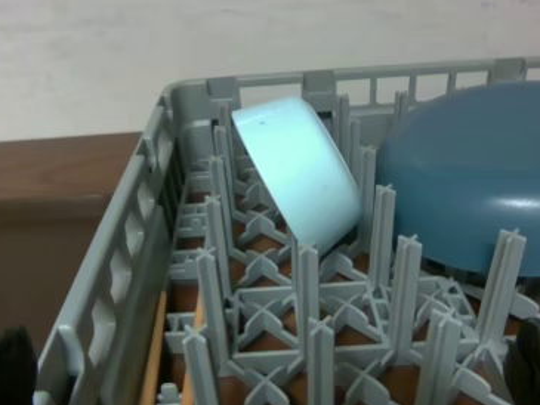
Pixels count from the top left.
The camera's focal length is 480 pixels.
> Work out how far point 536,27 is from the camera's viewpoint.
563 mm.
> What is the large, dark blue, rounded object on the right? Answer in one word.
Bowl
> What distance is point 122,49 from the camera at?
552 mm.
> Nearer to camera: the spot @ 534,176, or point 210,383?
Point 210,383.
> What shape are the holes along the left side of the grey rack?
They are rounded, roughly oval openings.
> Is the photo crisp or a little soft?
The photo is a little soft and grainy, though the main objects are still clear.
